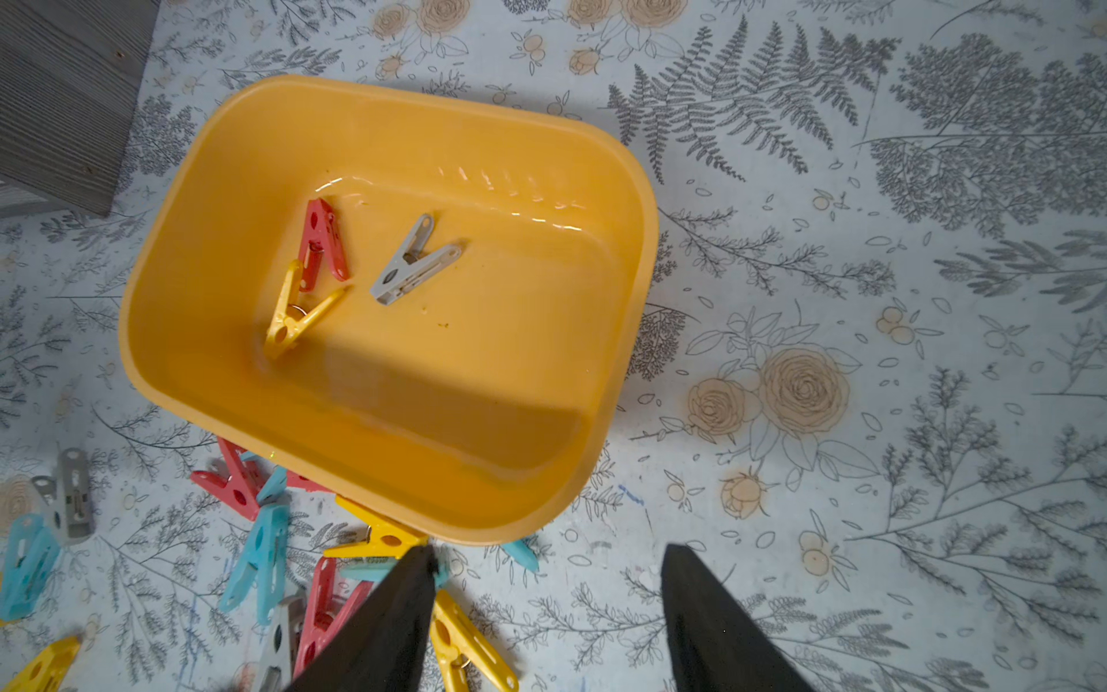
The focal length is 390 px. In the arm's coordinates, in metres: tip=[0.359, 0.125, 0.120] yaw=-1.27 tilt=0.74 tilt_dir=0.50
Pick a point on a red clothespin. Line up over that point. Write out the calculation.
Red clothespin: at (320, 241)
Going straight down, the gripper lands at: (587, 511)
Error right in the picture ~ -0.161 m
Error up in the picture ~ 0.145 m
Picture right, in the arm's axes = (cos(yaw), sin(yaw)) = (cos(-1.27), sin(-1.27)) = (0.296, -0.955)
Picture up, in the arm's axes = (-sin(yaw), cos(yaw)) = (0.955, 0.296)
Move = error right * picture right + error up * picture up = -0.161 * (0.296, -0.955) + 0.145 * (0.955, 0.296) = (0.091, 0.197) m
Goal = tip + move = (0.359, 0.125) + (0.091, 0.197) = (0.450, 0.322) m
Length of the move = sqrt(0.091**2 + 0.197**2) = 0.217 m
Lined up before moving (within 0.02 m)? 0.217 >= 0.02, so no
